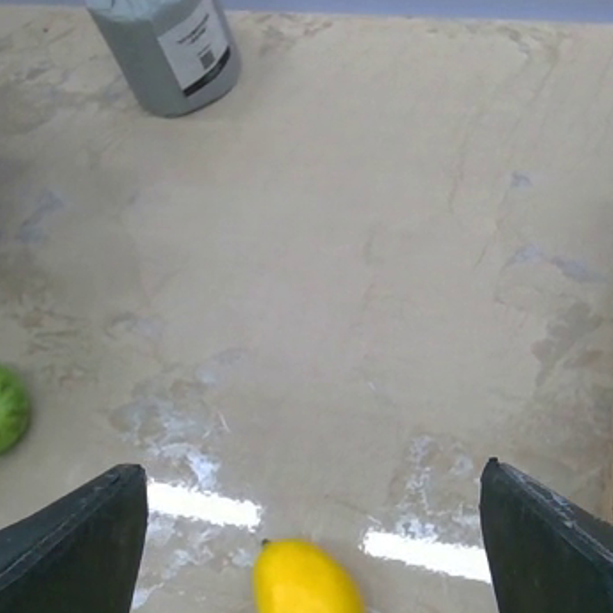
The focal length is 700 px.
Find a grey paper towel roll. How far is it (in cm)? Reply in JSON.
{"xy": [155, 9], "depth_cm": 54.4}
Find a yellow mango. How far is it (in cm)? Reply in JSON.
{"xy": [309, 603], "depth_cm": 41.5}
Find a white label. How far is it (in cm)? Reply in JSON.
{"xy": [193, 45], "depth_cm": 58.4}
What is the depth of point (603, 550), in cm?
9.4
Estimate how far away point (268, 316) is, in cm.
55.4
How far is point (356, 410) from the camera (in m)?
0.514
